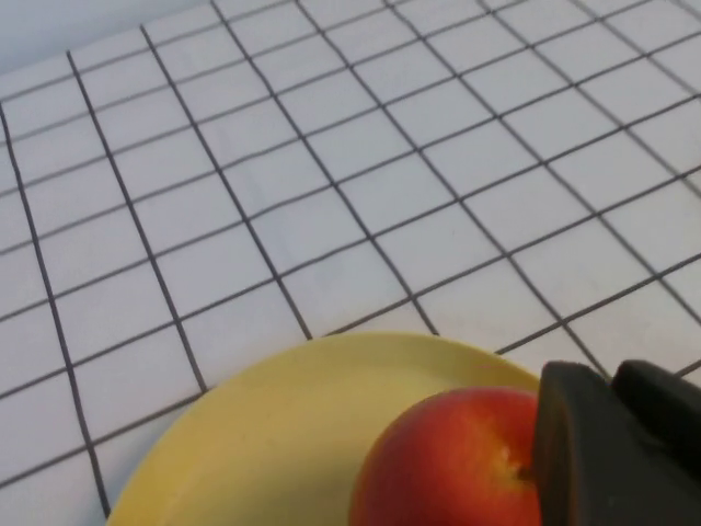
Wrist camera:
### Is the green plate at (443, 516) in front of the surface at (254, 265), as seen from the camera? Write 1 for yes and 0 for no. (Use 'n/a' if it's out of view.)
n/a

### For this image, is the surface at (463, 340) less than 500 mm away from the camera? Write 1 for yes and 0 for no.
1

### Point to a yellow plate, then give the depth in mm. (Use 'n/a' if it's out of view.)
(263, 429), 254 mm

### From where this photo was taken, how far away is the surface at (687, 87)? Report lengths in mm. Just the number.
342

